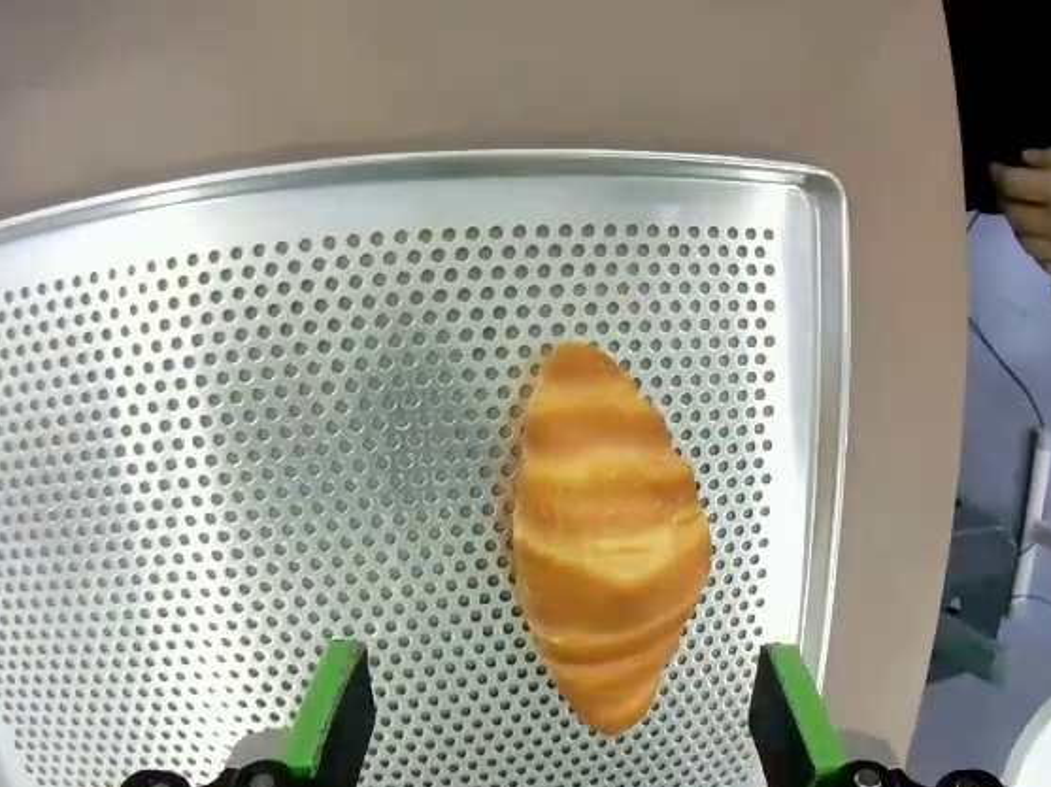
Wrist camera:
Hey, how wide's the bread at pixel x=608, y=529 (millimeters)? 66 mm
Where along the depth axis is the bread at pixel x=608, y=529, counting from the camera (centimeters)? 20.9 cm
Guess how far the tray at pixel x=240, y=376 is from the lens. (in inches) 8.5 in
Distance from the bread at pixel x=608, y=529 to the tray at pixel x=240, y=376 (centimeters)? 13.5 cm
